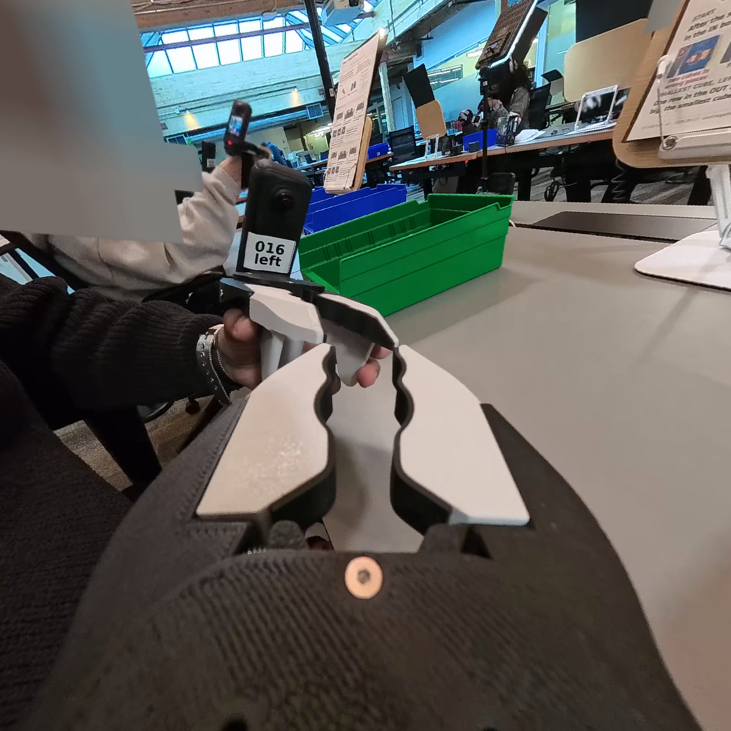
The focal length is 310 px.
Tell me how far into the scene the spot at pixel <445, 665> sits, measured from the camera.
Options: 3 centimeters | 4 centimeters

4 centimeters

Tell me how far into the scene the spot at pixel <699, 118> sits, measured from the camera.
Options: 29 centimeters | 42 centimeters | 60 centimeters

29 centimeters

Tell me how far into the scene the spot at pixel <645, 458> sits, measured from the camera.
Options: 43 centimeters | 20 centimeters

20 centimeters

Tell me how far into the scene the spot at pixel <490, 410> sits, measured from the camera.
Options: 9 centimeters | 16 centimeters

9 centimeters

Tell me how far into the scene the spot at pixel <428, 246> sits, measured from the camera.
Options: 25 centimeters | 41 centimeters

41 centimeters

